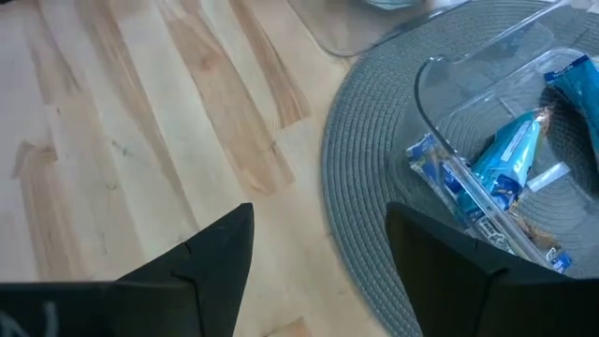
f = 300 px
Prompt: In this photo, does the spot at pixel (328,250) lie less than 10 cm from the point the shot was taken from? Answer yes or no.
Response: No

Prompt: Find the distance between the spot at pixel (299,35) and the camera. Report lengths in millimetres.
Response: 305 mm

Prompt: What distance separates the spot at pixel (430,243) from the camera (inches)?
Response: 3.0 in

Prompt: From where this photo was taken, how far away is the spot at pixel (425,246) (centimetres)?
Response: 7.9 cm

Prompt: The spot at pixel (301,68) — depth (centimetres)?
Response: 29.1 cm

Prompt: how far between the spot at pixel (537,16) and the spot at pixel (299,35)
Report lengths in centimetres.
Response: 23.9 cm

